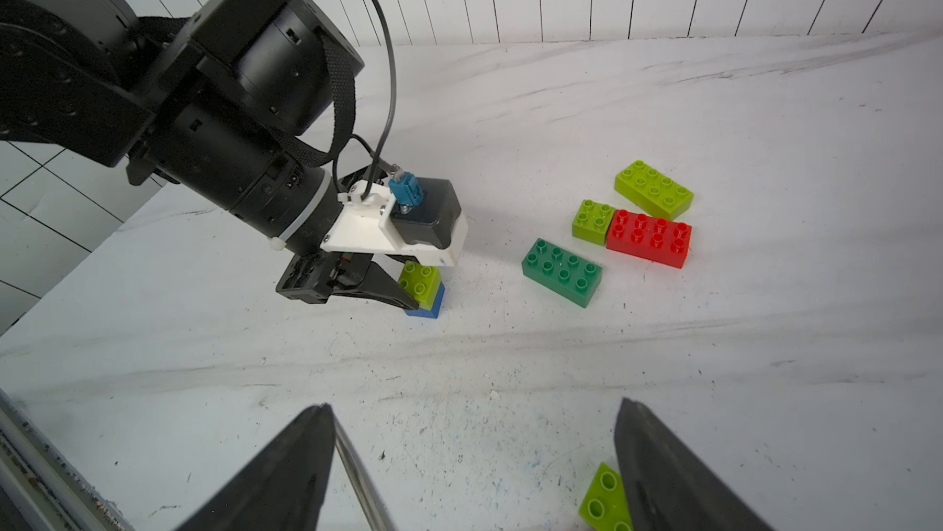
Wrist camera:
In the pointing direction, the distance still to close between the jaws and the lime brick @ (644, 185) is 262 mm.
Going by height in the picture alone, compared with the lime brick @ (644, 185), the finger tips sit lower.
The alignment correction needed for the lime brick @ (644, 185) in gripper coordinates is 166 mm right and 35 mm down.
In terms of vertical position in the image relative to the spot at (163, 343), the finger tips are further down.
